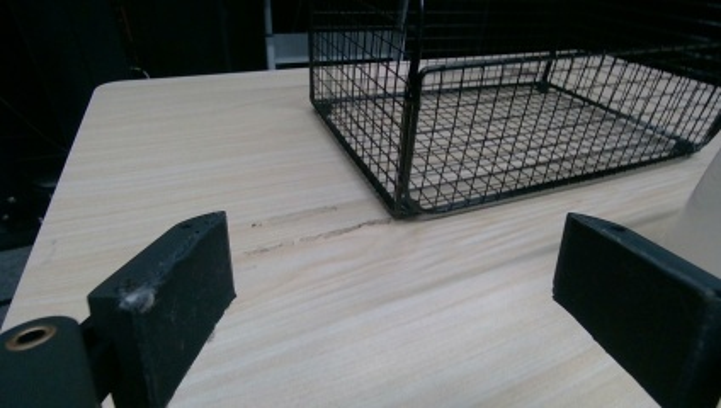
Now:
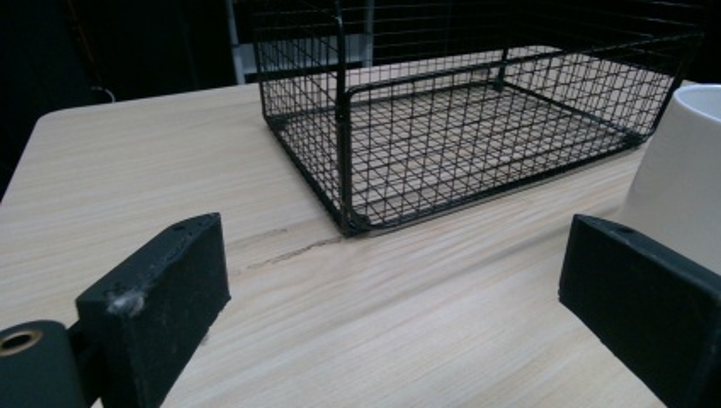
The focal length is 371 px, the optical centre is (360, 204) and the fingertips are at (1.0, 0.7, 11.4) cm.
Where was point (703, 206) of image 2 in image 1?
out of view
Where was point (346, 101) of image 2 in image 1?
[418, 80]
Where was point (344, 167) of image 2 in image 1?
[405, 148]
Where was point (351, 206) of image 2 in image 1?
[406, 188]
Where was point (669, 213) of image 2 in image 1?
out of view
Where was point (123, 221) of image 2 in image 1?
[178, 188]
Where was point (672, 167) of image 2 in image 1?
out of view
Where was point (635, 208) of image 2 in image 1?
[694, 216]
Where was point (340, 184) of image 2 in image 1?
[399, 165]
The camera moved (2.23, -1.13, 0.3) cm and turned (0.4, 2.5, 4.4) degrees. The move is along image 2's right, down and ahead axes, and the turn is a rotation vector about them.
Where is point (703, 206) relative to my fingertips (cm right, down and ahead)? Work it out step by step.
Match in image 1: out of view, so can't triangulate
Estimated depth: about 15.6 cm
Right of the camera: about 14.6 cm
Down from the camera: about 0.1 cm
From the fingertips = (right, down, depth) - fingertips = (14.6, 0.1, 15.6) - (1.0, 0.7, 11.4) = (13.6, -0.6, 4.2) cm
Between the fingers? no
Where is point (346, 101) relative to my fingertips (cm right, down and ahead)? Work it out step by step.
Match in image 1: (418, 80)
Lens distortion: small
Corrected for the turn = (418, 80) rotated by (-0.4, -2.5, -4.4) degrees = (392, 80)
Disparity in x = 392 - 346 = 46 px
Pixels from centre = 392 - 360 = 32 px
Depth = (focal length * move right - pixels from centre * move ahead) / disparity = (371 * 2.23 - 32 * 0.3) / 46 = (827.33 - 9.6) / 46 = 817.73 / 46 = 17.8 cm
Right of the camera = (x - centre x) * depth / focal length = (346 - 360) * 17.8 / 371 = -0.7 cm
Down from the camera = (y - centre y) * depth / focal length = (101 - 204) * 17.8 / 371 = -4.9 cm
From the fingertips = (right, down, depth) - fingertips = (-0.7, -4.9, 17.8) - (1.0, 0.7, 11.4) = (-1.7, -5.6, 6.4) cm
Between the fingers? no
